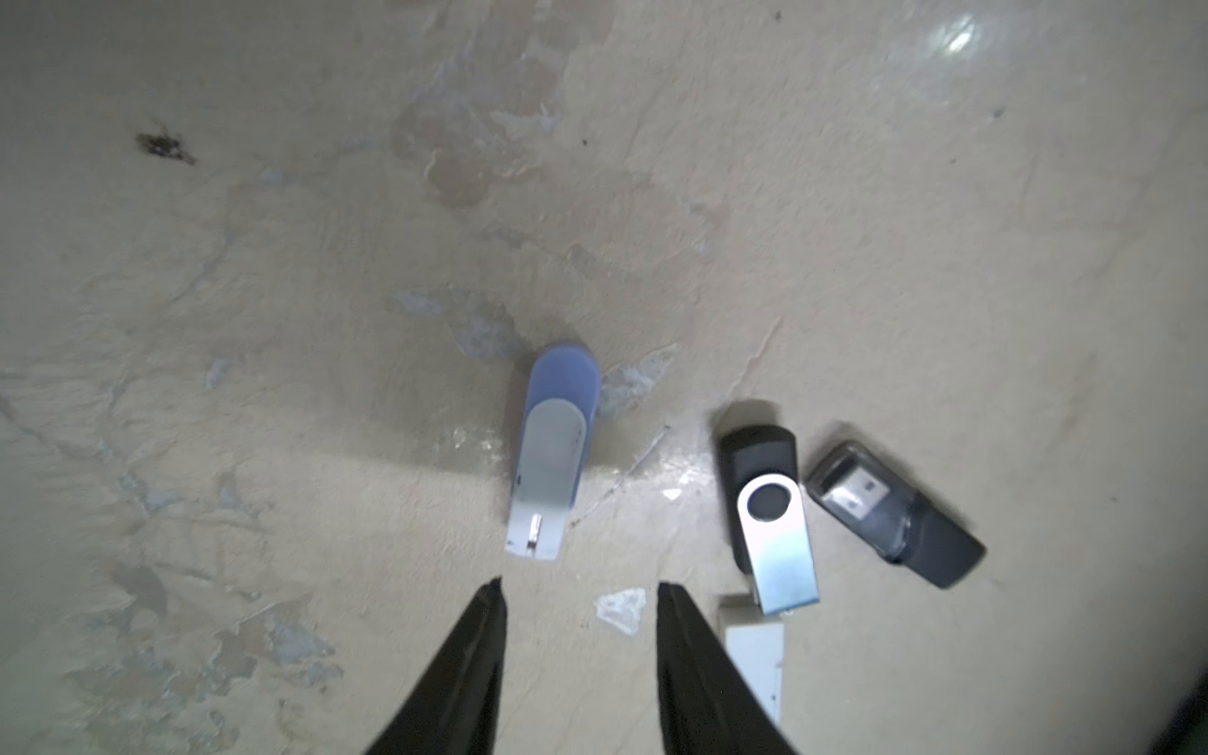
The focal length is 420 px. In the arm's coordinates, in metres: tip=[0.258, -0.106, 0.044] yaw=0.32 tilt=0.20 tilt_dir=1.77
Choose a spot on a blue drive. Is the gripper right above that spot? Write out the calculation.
Blue drive: pixel (556, 452)
Where the gripper would land: (589, 517)
Gap right in the picture ≈ -0.009 m
Gap up in the picture ≈ 0.025 m
Picture right, in the arm's axes = (cos(yaw), sin(yaw)) = (cos(0.32), sin(0.32)) = (0.949, 0.315)
Picture up, in the arm's axes = (-sin(yaw), cos(yaw)) = (-0.315, 0.949)
Move = gap right · picture right + gap up · picture up = -0.009 · (0.949, 0.315) + 0.025 · (-0.315, 0.949) = (-0.016, 0.021) m
New position = tip + move = (0.258, -0.106) + (-0.016, 0.021) = (0.242, -0.085) m
Distance to move = √((-0.016)² + 0.021²) = 0.026 m
Lined up (within 0.02 m)? 0.026 ≥ 0.02, so no
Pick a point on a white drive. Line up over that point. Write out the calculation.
White drive: pixel (752, 648)
Where the gripper would land: (589, 517)
Gap right in the picture ≈ 0.051 m
Gap up in the picture ≈ -0.041 m
Picture right, in the arm's axes = (cos(yaw), sin(yaw)) = (cos(0.32), sin(0.32)) = (0.949, 0.315)
Picture up, in the arm's axes = (-sin(yaw), cos(yaw)) = (-0.315, 0.949)
Move = gap right · picture right + gap up · picture up = 0.051 · (0.949, 0.315) + (-0.041) · (-0.315, 0.949) = (0.061, -0.023) m
New position = tip + move = (0.258, -0.106) + (0.061, -0.023) = (0.319, -0.129) m
Distance to move = √(0.061² + (-0.023)²) = 0.065 m
Lined up before moving (within 0.02 m)? 0.065 ≥ 0.02, so no
